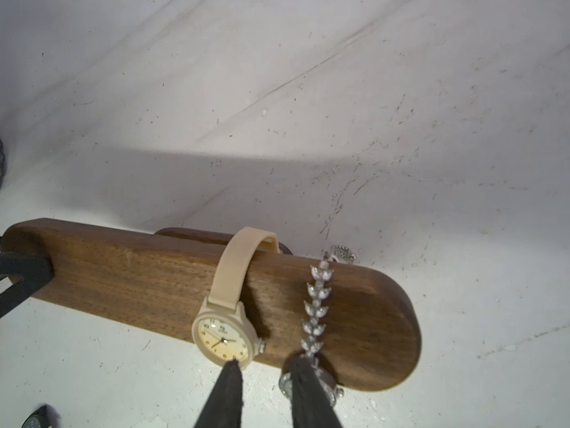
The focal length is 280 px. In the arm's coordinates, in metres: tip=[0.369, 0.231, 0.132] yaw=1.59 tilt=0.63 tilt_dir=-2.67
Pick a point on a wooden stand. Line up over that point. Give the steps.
Wooden stand: at (139, 284)
Spot straight below the gripper: (286, 344)
Error right in the picture ≈ -0.083 m
Error up in the picture ≈ 0.022 m
Picture right, in the arm's axes = (cos(yaw), sin(yaw)) = (cos(1.59), sin(1.59)) = (-0.019, 1.000)
Picture up, in the arm's axes = (-sin(yaw), cos(yaw)) = (-1.000, -0.019)
Move = error right × picture right + error up × picture up = -0.083 × (-0.019, 1.000) + 0.022 × (-1.000, -0.019) = (-0.020, -0.083) m
New position = tip + move = (0.369, 0.231) + (-0.020, -0.083) = (0.349, 0.148) m
Distance to move = √((-0.020)² + (-0.083)²) = 0.085 m
Lined up already (within 0.02 m)? 0.085 ≥ 0.02, so no
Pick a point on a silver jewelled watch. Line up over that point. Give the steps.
Silver jewelled watch: at (316, 313)
Spot straight below the gripper: (286, 344)
Error right in the picture ≈ 0.014 m
Error up in the picture ≈ 0.016 m
Picture right, in the arm's axes = (cos(yaw), sin(yaw)) = (cos(1.59), sin(1.59)) = (-0.019, 1.000)
Picture up, in the arm's axes = (-sin(yaw), cos(yaw)) = (-1.000, -0.019)
Move = error right × picture right + error up × picture up = 0.014 × (-0.019, 1.000) + 0.016 × (-1.000, -0.019) = (-0.016, 0.014) m
New position = tip + move = (0.369, 0.231) + (-0.016, 0.014) = (0.353, 0.245) m
Distance to move = √((-0.016)² + 0.014²) = 0.021 m
Lined up already (within 0.02 m)? 0.021 ≥ 0.02, so no
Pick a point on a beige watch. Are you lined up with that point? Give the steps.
Beige watch: at (221, 337)
Spot straight below the gripper: (286, 344)
Error right in the picture ≈ -0.030 m
Error up in the picture ≈ 0.002 m
Picture right, in the arm's axes = (cos(yaw), sin(yaw)) = (cos(1.59), sin(1.59)) = (-0.019, 1.000)
Picture up, in the arm's axes = (-sin(yaw), cos(yaw)) = (-1.000, -0.019)
Move = error right × picture right + error up × picture up = -0.030 × (-0.019, 1.000) + 0.002 × (-1.000, -0.019) = (-0.001, -0.030) m
New position = tip + move = (0.369, 0.231) + (-0.001, -0.030) = (0.368, 0.201) m
Distance to move = √((-0.001)² + (-0.030)²) = 0.030 m
Lined up (within 0.02 m)? 0.030 ≥ 0.02, so no
